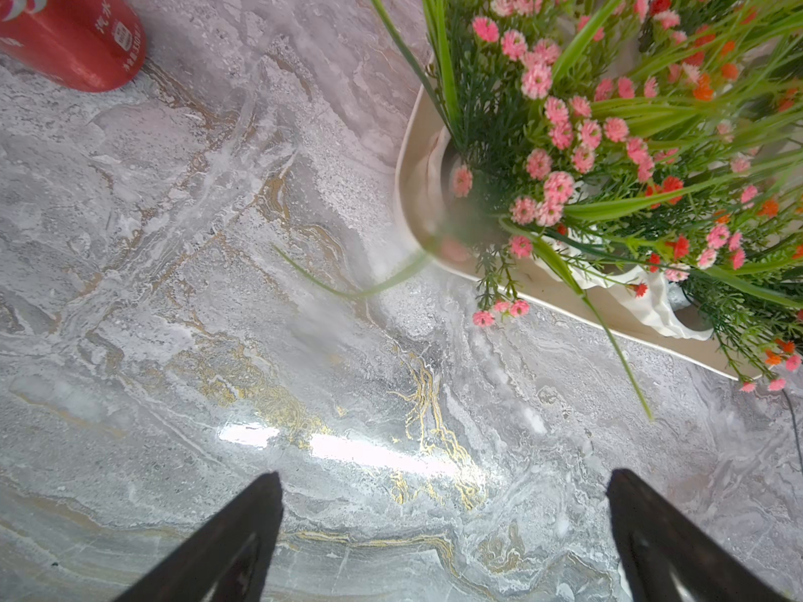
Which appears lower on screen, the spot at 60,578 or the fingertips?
The spot at 60,578.
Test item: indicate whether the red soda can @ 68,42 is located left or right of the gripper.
left
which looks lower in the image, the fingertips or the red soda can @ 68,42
The fingertips.
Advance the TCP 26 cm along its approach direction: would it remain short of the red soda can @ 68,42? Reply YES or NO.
NO.
